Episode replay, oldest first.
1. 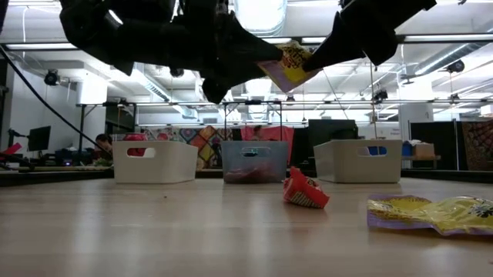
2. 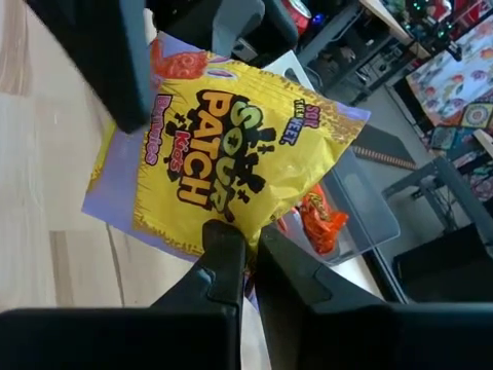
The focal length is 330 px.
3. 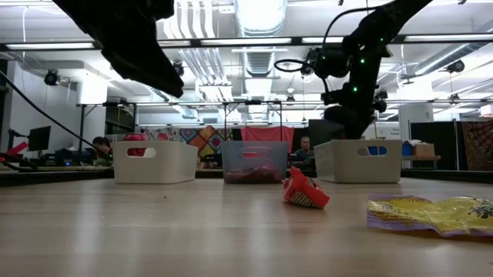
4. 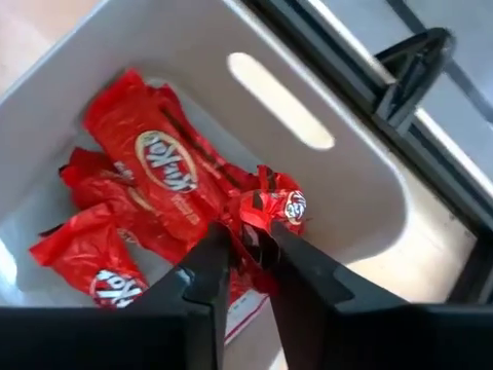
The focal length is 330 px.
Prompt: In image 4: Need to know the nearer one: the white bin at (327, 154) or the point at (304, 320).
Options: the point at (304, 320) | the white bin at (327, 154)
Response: the point at (304, 320)

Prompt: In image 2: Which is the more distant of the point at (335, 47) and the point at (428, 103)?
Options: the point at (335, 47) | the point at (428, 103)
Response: the point at (428, 103)

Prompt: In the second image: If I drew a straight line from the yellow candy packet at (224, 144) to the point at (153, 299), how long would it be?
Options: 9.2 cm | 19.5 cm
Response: 19.5 cm

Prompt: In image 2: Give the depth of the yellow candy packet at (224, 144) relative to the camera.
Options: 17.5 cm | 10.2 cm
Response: 10.2 cm

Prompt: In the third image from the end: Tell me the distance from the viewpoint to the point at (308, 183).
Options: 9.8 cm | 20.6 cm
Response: 9.8 cm

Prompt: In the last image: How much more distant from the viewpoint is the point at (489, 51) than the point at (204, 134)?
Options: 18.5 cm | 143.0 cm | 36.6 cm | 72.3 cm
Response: 143.0 cm

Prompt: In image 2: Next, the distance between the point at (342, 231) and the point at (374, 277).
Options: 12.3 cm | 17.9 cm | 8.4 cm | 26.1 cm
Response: 8.4 cm

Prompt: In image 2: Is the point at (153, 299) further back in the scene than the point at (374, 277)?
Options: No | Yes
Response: No

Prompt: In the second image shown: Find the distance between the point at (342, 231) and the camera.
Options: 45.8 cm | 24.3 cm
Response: 45.8 cm

